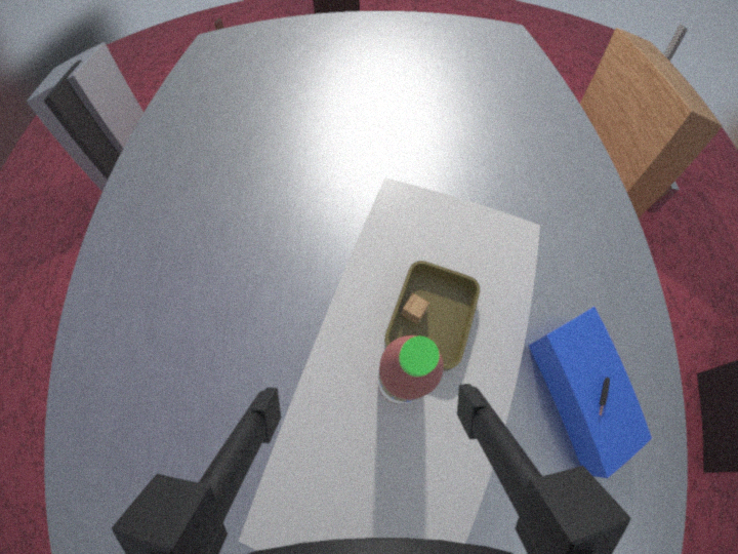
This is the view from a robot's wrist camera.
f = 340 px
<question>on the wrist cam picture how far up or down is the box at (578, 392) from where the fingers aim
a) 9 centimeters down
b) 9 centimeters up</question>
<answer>a) 9 centimeters down</answer>
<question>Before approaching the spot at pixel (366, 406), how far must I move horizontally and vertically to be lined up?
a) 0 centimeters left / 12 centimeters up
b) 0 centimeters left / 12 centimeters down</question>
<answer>b) 0 centimeters left / 12 centimeters down</answer>
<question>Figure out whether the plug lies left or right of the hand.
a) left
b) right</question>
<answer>b) right</answer>
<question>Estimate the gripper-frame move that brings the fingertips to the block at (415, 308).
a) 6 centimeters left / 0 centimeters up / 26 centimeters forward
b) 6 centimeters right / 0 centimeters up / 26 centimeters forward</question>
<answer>b) 6 centimeters right / 0 centimeters up / 26 centimeters forward</answer>
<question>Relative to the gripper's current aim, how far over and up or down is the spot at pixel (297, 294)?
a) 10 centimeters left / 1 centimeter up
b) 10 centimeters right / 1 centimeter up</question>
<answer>a) 10 centimeters left / 1 centimeter up</answer>
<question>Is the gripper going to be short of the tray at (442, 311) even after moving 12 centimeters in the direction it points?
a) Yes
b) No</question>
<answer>a) Yes</answer>
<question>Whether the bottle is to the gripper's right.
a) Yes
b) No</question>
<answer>a) Yes</answer>
